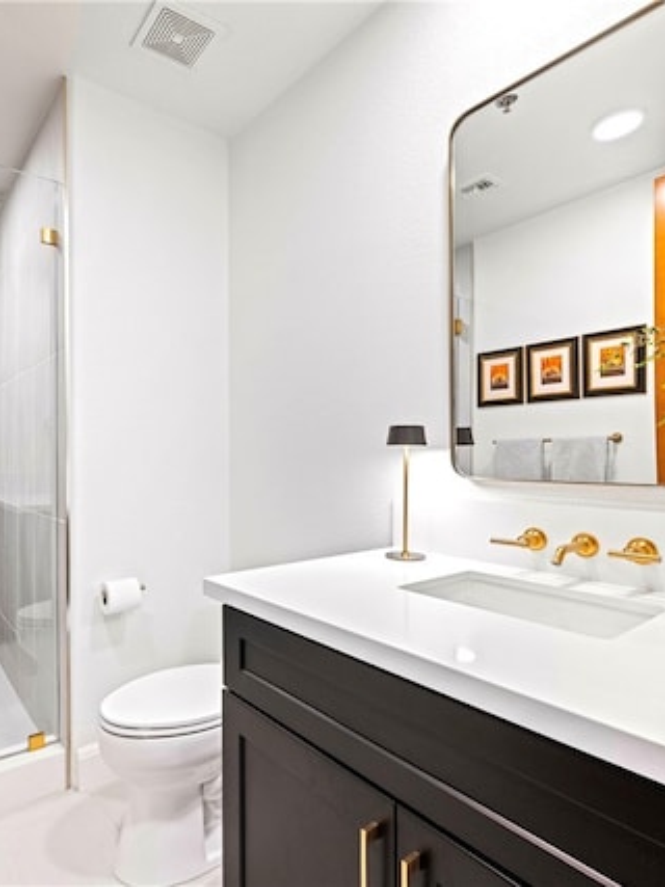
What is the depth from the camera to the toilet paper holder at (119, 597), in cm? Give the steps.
Edges: (98, 592), (145, 592)
Real span parallel to the image plane ≈ 17.0 cm
Apparent span = 145 - 98 = 47 px
Focal length ≈ 560 px
Distance from the camera = focal length × real span / apparent span = 560 × 17.0 / 47 = 202.6 cm
